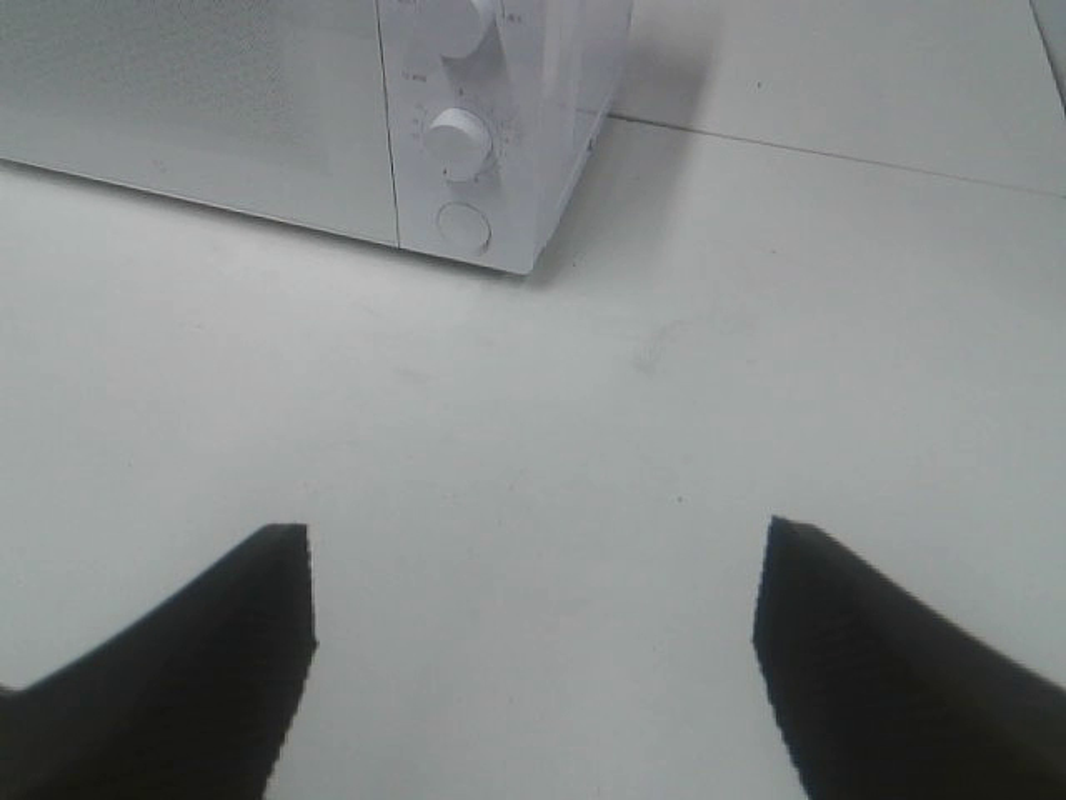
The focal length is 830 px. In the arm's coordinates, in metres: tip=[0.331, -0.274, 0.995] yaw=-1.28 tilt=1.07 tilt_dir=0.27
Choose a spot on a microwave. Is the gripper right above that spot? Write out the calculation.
Microwave: pixel (423, 125)
Where the gripper would land: below the picture
Gap right in the picture ≈ -0.050 m
Gap up in the picture ≈ 0.369 m
Picture right, in the arm's axes = (cos(yaw), sin(yaw)) = (cos(-1.28), sin(-1.28)) = (0.287, -0.958)
Picture up, in the arm's axes = (-sin(yaw), cos(yaw)) = (0.958, 0.287)
Move = gap right · picture right + gap up · picture up = -0.050 · (0.287, -0.958) + 0.369 · (0.958, 0.287) = (0.339, 0.154) m
Target = tip + move = (0.331, -0.274) + (0.339, 0.154) = (0.670, -0.120) m
Distance to move = √(0.339² + 0.154²) = 0.372 m
Lined up (within 0.02 m)? 0.372 ≥ 0.02, so no
